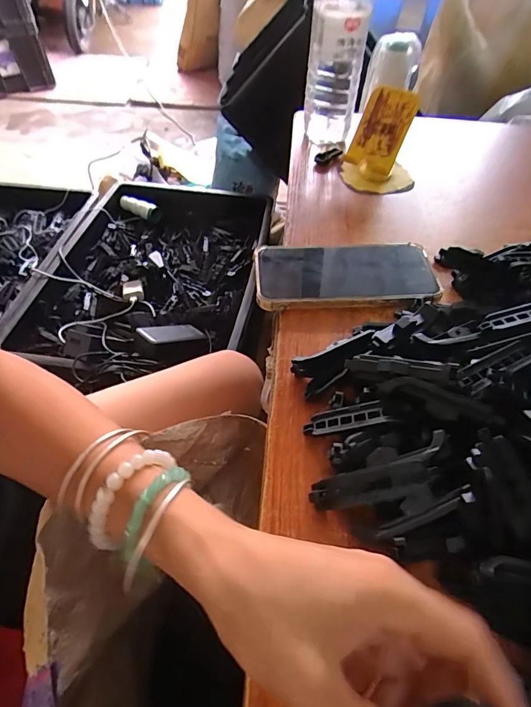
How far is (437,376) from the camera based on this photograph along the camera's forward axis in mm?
276

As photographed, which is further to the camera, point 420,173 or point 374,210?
point 420,173

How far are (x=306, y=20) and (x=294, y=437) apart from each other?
886mm

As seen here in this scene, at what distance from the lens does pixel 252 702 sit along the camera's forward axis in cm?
20.3

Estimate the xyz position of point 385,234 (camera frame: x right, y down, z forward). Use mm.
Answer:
(134, -133, 470)

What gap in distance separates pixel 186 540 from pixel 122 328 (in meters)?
0.689

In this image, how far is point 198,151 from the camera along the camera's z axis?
143.3 centimetres

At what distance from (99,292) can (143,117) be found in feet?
5.596

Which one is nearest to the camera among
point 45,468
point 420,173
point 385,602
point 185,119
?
point 385,602

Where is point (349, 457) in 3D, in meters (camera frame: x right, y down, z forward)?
(0.053, 0.066, 0.266)

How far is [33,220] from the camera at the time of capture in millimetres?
1019

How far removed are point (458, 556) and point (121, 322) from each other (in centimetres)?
73.2

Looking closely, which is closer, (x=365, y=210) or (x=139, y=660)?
(x=139, y=660)

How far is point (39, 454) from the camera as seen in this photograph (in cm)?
23.2

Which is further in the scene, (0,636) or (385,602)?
(0,636)

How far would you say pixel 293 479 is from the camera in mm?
275

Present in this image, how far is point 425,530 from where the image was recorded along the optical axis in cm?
24.3

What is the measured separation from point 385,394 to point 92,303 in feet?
2.407

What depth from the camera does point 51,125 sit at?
2065mm

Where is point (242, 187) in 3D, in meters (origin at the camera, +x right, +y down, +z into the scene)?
(-0.060, -0.443, 1.120)

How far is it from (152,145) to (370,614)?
148.3cm

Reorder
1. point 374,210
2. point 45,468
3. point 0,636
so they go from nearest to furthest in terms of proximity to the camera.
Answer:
point 45,468 < point 0,636 < point 374,210

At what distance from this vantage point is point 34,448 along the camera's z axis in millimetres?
233
